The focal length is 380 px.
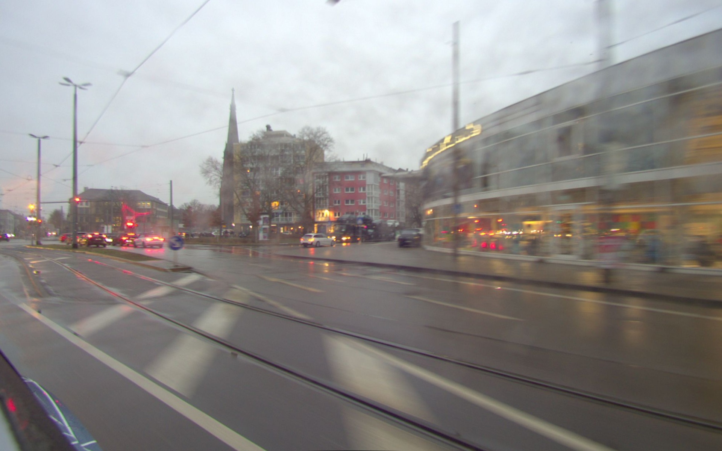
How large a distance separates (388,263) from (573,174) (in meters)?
8.52

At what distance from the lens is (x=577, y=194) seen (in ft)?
52.8

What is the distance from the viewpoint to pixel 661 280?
9.99m

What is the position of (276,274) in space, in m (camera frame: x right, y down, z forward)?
(-2.82, 1.76, 13.35)

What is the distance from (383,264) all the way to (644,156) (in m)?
10.6

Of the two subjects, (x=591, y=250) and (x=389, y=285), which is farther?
(x=591, y=250)

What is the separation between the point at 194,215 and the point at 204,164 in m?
17.0

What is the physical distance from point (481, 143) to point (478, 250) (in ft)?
19.6

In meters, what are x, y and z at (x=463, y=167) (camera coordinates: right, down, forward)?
(6.15, -3.11, 21.31)

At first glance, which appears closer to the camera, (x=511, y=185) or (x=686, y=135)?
(x=686, y=135)

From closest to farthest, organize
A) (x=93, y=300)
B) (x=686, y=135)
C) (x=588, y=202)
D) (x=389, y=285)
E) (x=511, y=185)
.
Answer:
(x=93, y=300), (x=389, y=285), (x=686, y=135), (x=588, y=202), (x=511, y=185)

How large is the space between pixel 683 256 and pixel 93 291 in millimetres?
17822

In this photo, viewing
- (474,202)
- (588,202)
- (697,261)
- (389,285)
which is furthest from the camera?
(474,202)

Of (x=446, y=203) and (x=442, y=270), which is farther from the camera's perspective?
(x=446, y=203)

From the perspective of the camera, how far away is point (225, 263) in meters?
19.8

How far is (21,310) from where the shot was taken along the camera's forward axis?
287 inches

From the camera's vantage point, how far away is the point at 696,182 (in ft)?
40.5

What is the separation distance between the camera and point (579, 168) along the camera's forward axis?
48.1 ft

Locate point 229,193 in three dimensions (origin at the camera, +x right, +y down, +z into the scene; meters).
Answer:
(-21.96, -5.22, 65.21)

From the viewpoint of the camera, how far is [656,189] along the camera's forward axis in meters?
13.3

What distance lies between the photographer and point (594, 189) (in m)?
14.0

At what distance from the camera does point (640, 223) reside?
28292 mm

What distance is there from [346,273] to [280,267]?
173 inches
